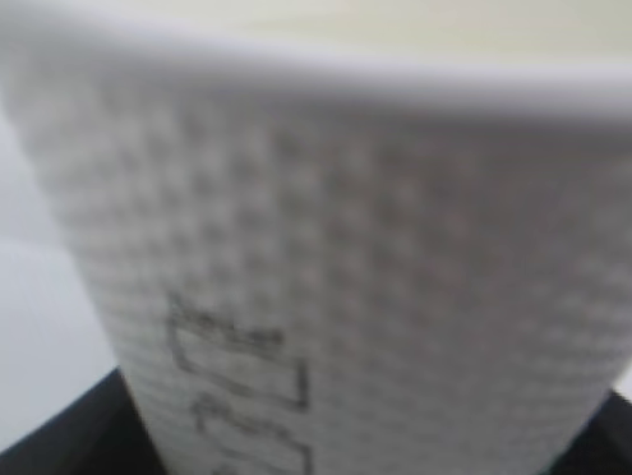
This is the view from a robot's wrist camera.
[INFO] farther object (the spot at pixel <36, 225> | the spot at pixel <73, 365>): the spot at pixel <36, 225>
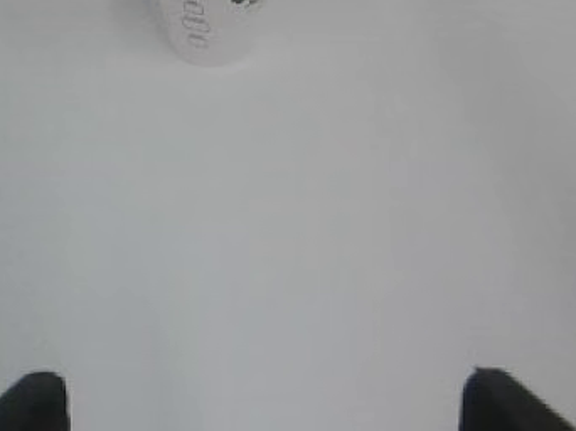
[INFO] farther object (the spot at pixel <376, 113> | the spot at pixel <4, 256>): the spot at pixel <376, 113>
